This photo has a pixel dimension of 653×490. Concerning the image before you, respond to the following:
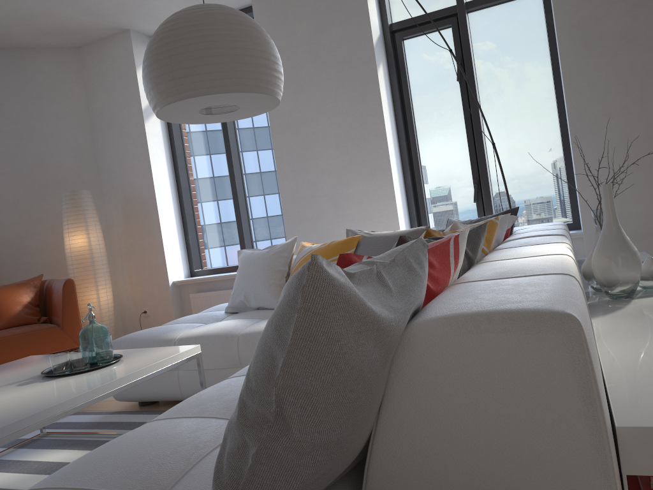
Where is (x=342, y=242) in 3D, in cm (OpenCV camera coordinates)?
(10, -2, 348)

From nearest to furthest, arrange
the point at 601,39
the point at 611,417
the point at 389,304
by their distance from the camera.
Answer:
the point at 389,304 → the point at 611,417 → the point at 601,39

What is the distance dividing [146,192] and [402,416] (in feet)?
16.0

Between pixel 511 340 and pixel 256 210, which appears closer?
pixel 511 340

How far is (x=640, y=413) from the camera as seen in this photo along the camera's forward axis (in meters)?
0.96

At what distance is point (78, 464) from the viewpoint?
132cm

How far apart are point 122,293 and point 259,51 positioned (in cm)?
396

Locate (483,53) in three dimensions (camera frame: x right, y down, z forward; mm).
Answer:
(1265, -1538, 4553)

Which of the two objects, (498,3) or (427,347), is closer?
(427,347)

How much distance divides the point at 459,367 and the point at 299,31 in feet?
14.0

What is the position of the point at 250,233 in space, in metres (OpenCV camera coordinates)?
(-0.74, -0.11, 5.51)

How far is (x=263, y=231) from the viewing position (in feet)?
17.9

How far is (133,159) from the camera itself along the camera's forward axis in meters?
5.40

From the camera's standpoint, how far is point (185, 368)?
3.09 meters

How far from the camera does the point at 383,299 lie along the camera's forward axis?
887mm

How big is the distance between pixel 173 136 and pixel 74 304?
2016mm

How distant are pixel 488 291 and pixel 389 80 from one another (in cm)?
399

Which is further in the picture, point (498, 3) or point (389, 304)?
point (498, 3)

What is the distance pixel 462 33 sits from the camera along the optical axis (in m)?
4.48

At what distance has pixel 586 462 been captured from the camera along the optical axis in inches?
31.7

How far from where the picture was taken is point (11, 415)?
5.88 feet

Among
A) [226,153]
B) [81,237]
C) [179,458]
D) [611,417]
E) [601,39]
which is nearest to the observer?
[611,417]

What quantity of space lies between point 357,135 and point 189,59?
2497 millimetres
